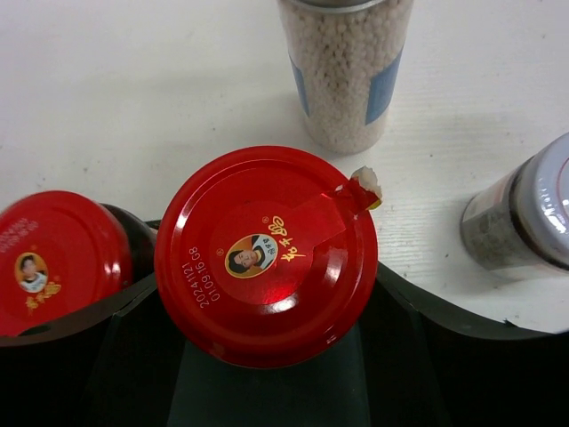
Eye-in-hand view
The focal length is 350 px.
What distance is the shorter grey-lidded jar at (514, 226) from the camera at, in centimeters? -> 16.2 centimeters
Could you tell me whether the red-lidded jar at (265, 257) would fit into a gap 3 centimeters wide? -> no
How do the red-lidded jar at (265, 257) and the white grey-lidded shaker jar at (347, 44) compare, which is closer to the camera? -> the red-lidded jar
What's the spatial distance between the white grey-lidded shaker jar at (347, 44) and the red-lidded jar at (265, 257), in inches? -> 3.9 inches
